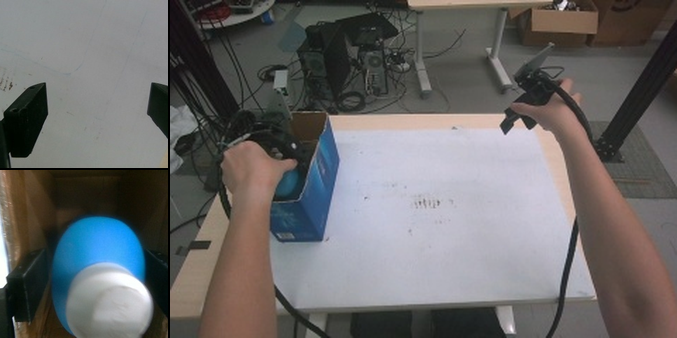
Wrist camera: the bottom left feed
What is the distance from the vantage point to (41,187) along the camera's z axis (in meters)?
0.135

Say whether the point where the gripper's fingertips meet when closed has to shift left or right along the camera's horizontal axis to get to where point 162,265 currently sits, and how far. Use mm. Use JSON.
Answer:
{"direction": "right", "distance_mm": 33}

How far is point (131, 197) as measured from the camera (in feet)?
0.576

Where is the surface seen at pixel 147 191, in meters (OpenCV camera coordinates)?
(0.055, -0.055, 0.134)

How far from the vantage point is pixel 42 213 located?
0.140m

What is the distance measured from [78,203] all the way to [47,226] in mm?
89

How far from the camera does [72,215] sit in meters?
0.234

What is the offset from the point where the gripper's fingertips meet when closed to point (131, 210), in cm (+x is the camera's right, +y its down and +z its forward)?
(4.7, -5.7, 6.0)

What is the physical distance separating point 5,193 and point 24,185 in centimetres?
2.5

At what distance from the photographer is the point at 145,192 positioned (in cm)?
13.8

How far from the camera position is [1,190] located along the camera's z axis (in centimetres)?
6.9

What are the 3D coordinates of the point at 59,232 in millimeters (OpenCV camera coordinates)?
(-39, -34, 241)

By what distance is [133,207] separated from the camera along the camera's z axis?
0.166 metres

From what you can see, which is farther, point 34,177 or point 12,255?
point 34,177

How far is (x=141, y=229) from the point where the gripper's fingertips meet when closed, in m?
0.059

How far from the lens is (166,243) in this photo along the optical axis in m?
0.087

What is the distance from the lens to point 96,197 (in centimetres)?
22.8

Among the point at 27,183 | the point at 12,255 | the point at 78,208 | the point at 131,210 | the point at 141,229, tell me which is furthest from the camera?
the point at 78,208

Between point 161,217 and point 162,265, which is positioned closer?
point 162,265

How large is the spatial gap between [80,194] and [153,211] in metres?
0.133

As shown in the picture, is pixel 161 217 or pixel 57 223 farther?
pixel 57 223

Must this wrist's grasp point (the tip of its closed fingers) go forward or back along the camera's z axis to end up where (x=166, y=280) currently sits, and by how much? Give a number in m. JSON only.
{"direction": "back", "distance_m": 0.038}

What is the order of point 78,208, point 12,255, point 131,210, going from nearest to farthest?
point 12,255, point 131,210, point 78,208

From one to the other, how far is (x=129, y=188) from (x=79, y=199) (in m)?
0.075

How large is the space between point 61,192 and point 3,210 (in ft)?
0.552

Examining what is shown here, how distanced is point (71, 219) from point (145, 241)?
5.34 inches

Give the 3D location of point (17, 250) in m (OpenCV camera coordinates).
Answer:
(-0.031, -0.001, 0.071)
